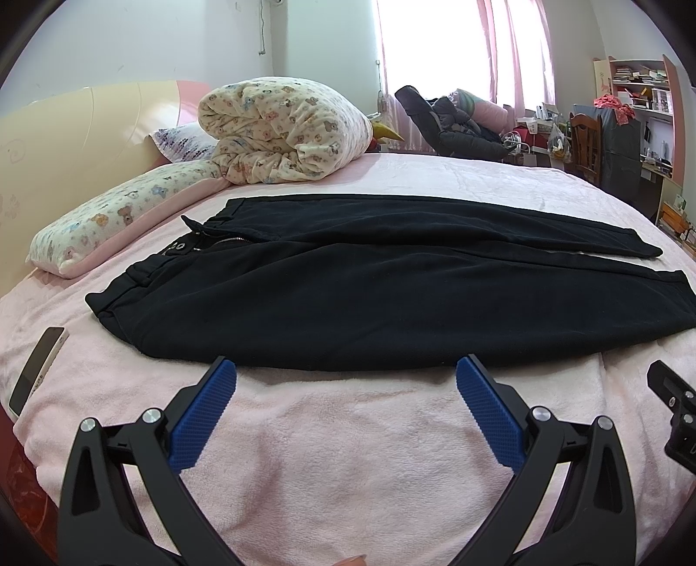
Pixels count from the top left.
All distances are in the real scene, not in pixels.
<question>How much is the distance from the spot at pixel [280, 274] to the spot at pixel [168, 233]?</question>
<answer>13.9 in.</answer>
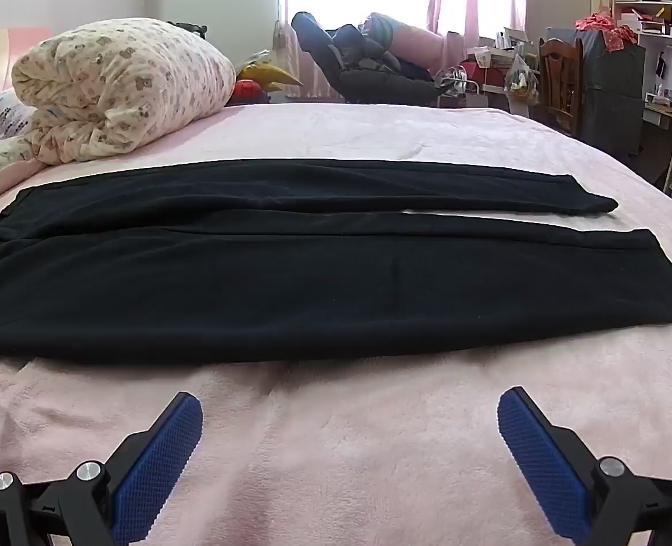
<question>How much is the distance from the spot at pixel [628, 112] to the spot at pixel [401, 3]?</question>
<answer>59.1 in.</answer>
